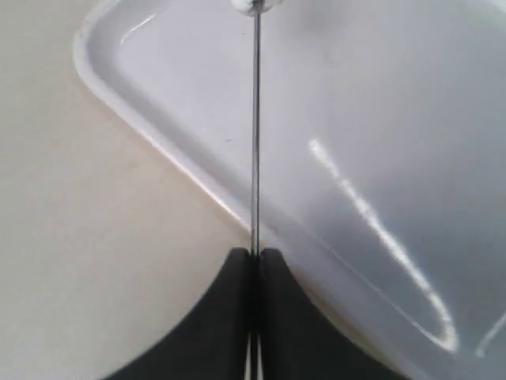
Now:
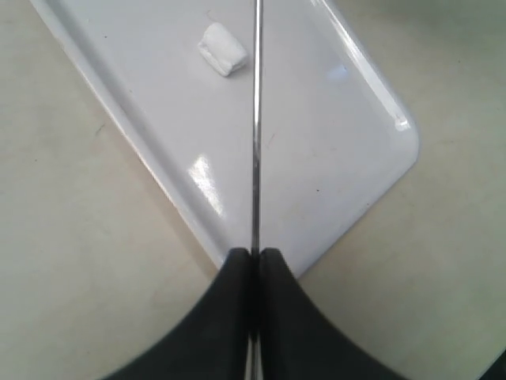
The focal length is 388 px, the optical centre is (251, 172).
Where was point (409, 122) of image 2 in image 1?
out of view
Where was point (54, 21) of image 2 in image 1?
[183, 154]
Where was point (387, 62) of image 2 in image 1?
out of view
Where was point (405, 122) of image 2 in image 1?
out of view
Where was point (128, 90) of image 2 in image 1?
[280, 206]
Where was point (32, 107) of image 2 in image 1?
[193, 264]
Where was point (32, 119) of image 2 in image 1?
[197, 279]
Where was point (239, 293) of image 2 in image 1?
on the gripper
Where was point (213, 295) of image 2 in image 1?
on the gripper
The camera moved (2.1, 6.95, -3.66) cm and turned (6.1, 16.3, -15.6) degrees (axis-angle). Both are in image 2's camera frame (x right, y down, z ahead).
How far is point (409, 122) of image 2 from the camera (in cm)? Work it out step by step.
Match in image 1: out of view, so can't triangulate
Depth by eye ~ 27.5 cm
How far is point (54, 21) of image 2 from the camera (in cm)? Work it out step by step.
Match in image 1: (183, 154)
Lens distortion: small
With the camera's turn undone = (183, 154) rotated by (-6.1, -16.3, 15.6) degrees = (64, 160)
Shift in y = 160 - 21 = 139 px
Pixels from centre = 160 - 172 = -12 px
Depth = (focal length * move down - pixels from centre * move ahead) / shift = (388 * 6.95 - (-12) * (-3.66)) / 139 = (2696.6 - 43.92) / 139 = 2652.68 / 139 = 19.1 cm
